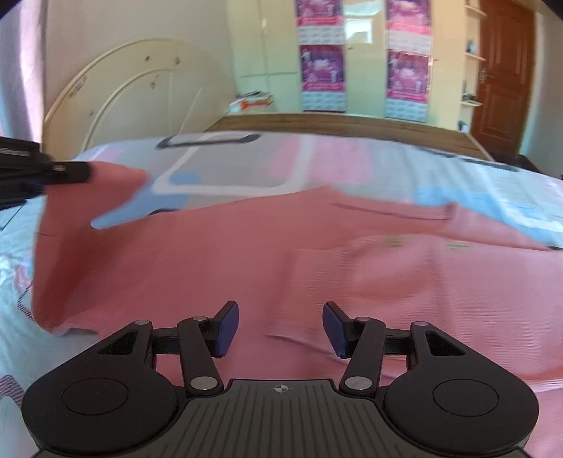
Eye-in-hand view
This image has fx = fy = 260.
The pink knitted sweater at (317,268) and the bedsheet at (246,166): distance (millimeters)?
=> Roughly 240 mm in a straight line.
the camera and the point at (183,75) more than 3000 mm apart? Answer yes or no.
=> no
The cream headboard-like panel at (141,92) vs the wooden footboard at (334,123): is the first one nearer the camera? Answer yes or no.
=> yes
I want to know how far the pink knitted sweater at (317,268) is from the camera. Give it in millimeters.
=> 233 mm or so.
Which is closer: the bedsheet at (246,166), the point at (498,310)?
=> The point at (498,310), I think.
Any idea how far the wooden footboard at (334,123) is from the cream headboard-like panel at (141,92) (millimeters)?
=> I'd say 1200 mm.
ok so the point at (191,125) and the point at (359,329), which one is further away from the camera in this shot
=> The point at (191,125) lies farther out.
